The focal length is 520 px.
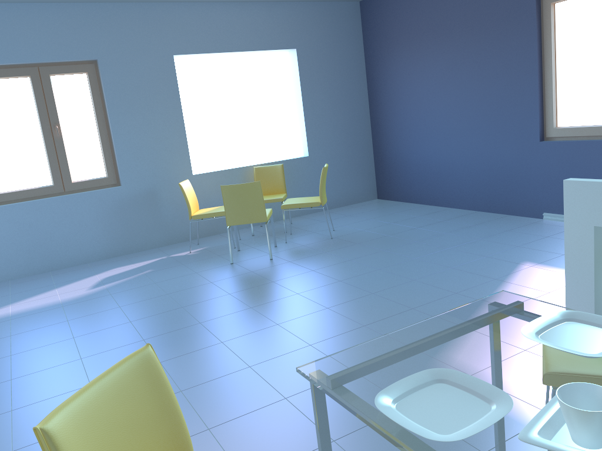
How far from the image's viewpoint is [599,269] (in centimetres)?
213

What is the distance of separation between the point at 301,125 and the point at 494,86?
2326mm

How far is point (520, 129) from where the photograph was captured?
4.83 m

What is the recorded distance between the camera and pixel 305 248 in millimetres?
4807

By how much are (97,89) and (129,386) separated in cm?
470

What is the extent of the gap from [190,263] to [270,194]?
4.96 feet

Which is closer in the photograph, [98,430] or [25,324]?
[98,430]

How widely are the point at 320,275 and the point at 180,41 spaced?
311cm

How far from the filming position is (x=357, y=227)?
5418 mm

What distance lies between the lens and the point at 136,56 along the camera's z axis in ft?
17.3

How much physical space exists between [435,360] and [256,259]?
3.50m

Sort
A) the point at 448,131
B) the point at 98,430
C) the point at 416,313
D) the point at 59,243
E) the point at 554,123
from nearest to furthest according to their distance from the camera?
the point at 98,430
the point at 416,313
the point at 554,123
the point at 59,243
the point at 448,131

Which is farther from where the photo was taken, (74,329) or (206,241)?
(206,241)

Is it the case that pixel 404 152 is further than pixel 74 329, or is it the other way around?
pixel 404 152

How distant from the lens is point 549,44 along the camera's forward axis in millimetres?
4460

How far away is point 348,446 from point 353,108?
5280 millimetres

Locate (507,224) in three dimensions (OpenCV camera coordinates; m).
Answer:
(1.90, -0.01, 4.80)

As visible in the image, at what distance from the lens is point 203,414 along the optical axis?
2213 millimetres

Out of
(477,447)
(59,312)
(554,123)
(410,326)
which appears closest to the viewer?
(477,447)

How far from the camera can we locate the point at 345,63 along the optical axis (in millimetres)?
6484

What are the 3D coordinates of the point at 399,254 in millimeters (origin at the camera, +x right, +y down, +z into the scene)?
(802, 237, 4246)

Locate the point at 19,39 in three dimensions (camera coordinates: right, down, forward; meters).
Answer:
(-2.57, -1.71, 4.77)

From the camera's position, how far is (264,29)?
591 centimetres
